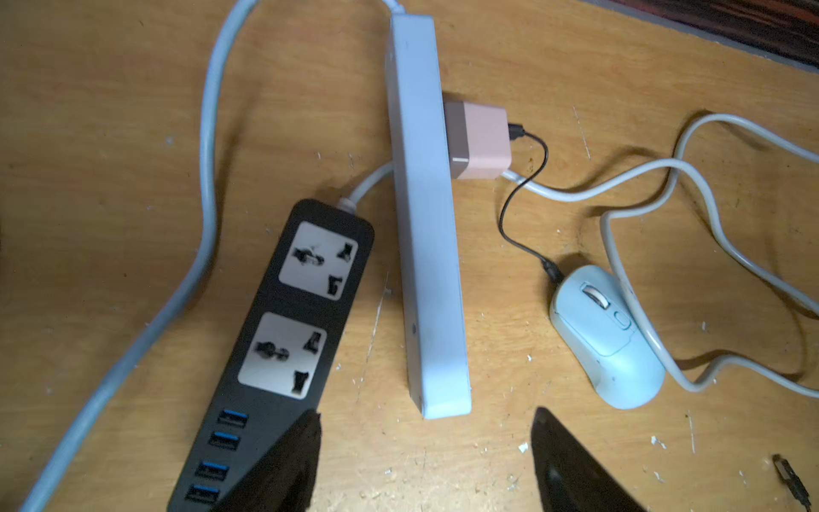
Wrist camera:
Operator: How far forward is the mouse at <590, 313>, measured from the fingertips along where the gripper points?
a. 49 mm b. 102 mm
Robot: b
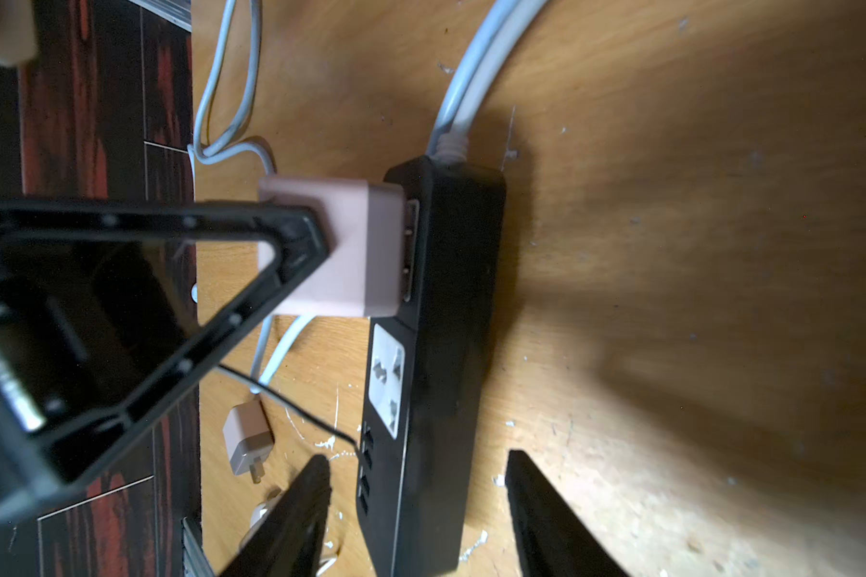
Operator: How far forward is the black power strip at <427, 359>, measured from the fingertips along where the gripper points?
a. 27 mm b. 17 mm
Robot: a
